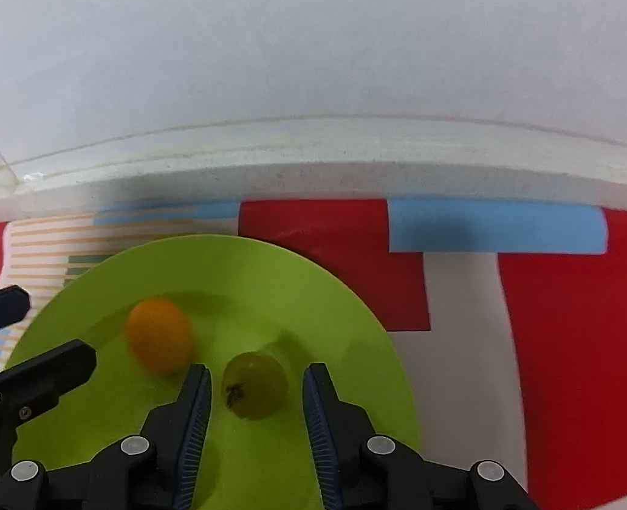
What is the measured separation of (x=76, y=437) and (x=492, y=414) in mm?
206

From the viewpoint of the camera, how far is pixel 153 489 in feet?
0.20

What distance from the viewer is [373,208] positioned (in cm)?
21.2

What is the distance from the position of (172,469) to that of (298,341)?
10.7cm

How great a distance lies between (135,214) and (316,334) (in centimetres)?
14.3

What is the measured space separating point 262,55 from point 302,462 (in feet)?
0.62

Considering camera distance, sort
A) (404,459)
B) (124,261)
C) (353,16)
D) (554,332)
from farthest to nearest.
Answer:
1. (124,261)
2. (554,332)
3. (353,16)
4. (404,459)

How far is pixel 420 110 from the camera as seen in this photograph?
0.19 metres

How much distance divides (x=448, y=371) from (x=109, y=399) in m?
0.17

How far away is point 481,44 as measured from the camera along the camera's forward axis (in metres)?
0.15

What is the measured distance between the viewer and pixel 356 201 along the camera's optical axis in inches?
8.44

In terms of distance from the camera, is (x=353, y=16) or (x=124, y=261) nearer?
(x=353, y=16)

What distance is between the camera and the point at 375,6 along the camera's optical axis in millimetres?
143

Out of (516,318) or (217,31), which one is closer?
(217,31)

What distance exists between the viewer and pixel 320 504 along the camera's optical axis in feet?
0.41

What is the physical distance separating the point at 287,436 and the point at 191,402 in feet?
0.24

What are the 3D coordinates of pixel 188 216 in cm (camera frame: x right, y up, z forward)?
(-7.5, 2.4, 21.7)

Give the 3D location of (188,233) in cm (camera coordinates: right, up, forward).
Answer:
(-7.4, 1.3, 21.2)

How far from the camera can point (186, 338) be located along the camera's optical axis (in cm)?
16.8

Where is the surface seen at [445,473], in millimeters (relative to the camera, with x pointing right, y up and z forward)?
(32, -49, 72)

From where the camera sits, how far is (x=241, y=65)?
0.558 feet

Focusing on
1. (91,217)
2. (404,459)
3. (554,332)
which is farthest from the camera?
(91,217)

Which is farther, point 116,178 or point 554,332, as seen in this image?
point 116,178
